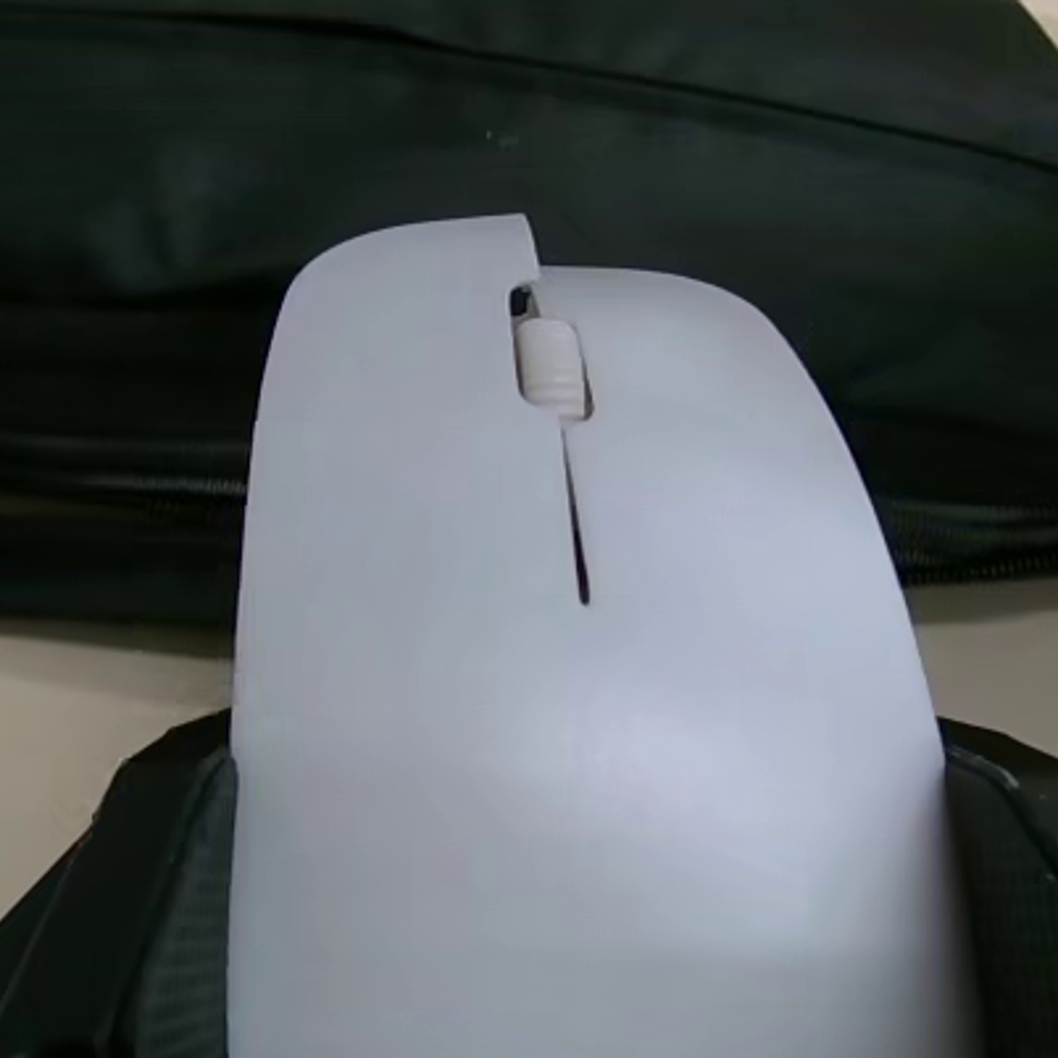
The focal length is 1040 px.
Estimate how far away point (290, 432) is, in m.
0.097
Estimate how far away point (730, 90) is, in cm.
18.3
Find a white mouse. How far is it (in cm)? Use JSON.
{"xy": [604, 985], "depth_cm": 7.1}
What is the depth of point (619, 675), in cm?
8.1
